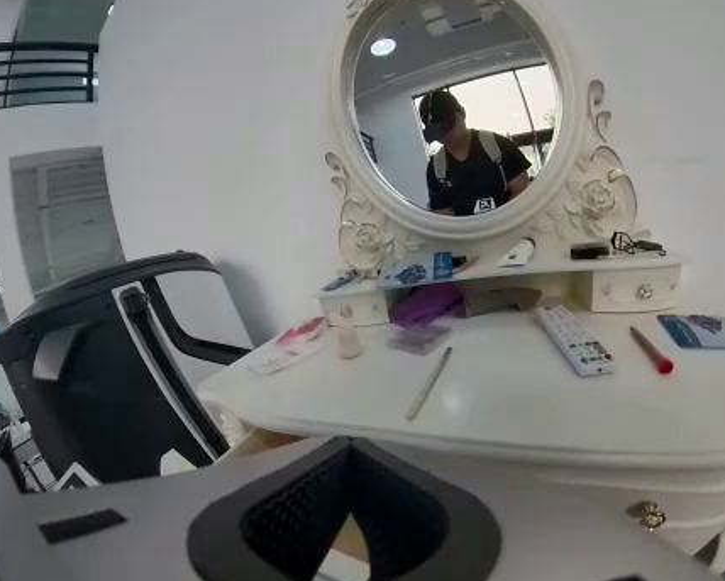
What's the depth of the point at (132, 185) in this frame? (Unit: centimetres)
117

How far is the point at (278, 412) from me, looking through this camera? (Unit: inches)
12

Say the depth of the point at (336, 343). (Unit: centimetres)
50

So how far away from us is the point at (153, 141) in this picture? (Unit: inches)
38

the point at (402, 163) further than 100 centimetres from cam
no

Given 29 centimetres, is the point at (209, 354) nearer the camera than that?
no

